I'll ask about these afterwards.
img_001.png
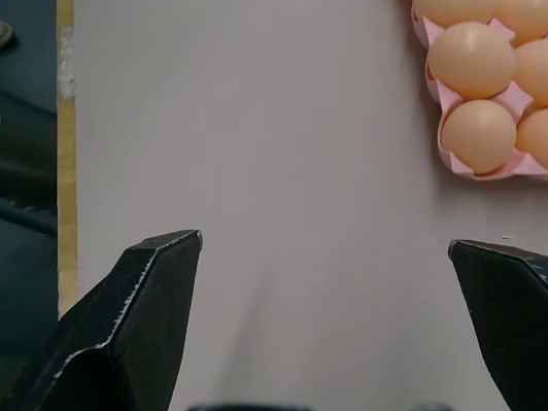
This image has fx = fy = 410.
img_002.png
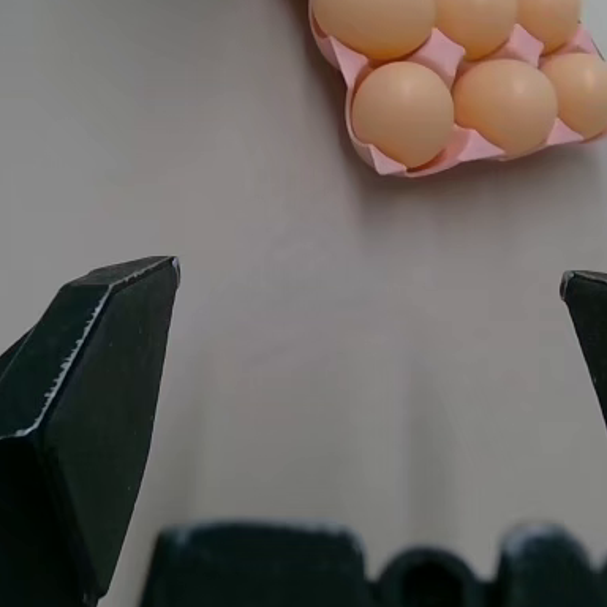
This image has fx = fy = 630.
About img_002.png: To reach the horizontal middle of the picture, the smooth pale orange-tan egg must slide left.
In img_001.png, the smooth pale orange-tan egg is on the right.
